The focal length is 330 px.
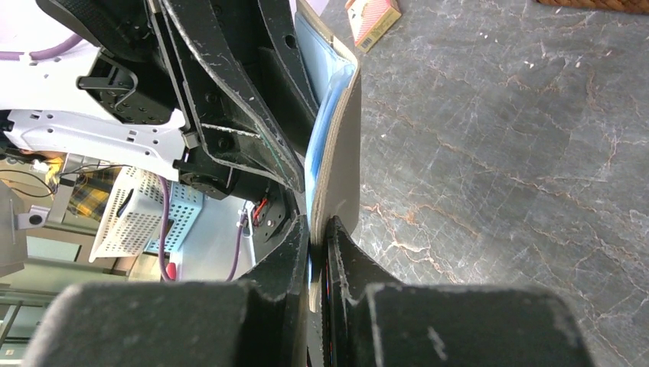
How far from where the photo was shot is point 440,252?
26.2 centimetres

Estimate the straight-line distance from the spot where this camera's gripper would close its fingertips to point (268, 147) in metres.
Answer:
0.055

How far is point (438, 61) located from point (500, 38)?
62 millimetres

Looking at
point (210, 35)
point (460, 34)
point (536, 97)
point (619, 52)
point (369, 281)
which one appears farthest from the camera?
point (460, 34)

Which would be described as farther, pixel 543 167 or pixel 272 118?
pixel 543 167

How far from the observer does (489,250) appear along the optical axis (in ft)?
0.759

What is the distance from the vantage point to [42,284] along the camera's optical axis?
3730mm

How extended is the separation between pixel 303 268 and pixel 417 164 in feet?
0.799

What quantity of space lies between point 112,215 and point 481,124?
941 mm

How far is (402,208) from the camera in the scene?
0.309 m

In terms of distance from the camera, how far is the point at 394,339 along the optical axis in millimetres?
31

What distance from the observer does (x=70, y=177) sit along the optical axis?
758 mm

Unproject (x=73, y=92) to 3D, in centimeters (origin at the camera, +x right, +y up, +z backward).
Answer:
(-23.5, 8.7, -30.9)

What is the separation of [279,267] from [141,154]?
1.352 ft

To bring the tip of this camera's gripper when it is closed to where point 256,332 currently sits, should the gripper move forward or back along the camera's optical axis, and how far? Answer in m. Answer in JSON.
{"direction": "back", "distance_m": 0.115}

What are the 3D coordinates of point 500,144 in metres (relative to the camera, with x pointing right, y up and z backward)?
(0.134, 0.031, -0.248)

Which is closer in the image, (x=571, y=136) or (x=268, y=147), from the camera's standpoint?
(x=268, y=147)

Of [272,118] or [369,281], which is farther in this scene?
[272,118]

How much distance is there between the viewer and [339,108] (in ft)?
0.402

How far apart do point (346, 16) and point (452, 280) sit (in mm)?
442

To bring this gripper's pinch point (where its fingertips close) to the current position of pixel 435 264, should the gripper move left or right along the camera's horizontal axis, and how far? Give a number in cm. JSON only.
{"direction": "right", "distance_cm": 9.1}

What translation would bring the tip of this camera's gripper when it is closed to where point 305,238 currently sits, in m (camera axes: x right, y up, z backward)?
(-0.004, -0.002, 0.037)

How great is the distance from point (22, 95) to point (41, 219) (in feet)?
1.977

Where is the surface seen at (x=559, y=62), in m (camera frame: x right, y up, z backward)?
(0.166, 0.086, -0.231)

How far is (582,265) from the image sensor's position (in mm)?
186

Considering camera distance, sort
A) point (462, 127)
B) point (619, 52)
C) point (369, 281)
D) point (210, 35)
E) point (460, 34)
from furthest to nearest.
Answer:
point (460, 34) → point (462, 127) → point (619, 52) → point (210, 35) → point (369, 281)

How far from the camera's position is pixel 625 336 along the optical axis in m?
0.164
